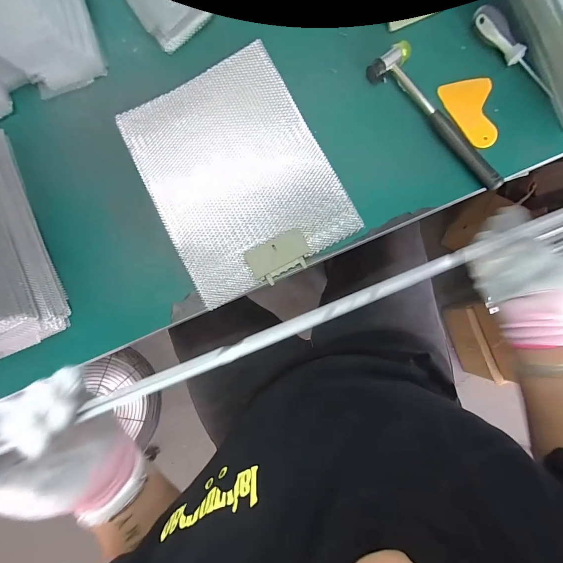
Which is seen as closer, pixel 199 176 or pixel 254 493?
pixel 254 493

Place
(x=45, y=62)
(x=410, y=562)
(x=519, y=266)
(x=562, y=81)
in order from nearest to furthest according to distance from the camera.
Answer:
(x=410, y=562) → (x=519, y=266) → (x=562, y=81) → (x=45, y=62)

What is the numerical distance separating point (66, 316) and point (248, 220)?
30.5 cm

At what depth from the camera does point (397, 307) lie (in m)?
0.540

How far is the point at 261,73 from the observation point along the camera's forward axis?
18.06 inches

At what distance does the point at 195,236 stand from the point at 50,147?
0.305 meters

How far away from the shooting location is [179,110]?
469mm

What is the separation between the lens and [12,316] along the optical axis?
1.228 ft

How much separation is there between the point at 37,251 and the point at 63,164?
15.6 centimetres

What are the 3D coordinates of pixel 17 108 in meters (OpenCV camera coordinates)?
(-0.422, -0.276, 0.496)

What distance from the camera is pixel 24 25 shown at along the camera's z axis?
0.416 meters

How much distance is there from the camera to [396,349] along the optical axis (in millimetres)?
520

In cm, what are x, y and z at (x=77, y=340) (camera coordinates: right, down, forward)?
(-31.0, 9.1, 45.3)

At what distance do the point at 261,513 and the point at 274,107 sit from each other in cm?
49.2

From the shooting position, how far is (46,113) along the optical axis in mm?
499

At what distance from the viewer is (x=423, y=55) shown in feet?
1.456

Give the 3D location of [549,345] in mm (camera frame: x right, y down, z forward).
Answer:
(294, 70, 319)

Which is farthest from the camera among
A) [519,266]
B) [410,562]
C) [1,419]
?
[519,266]

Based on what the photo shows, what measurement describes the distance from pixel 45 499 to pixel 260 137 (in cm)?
46.9

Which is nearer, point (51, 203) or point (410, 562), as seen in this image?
point (410, 562)

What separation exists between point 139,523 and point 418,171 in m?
0.574

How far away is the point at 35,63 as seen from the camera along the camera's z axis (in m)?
0.453
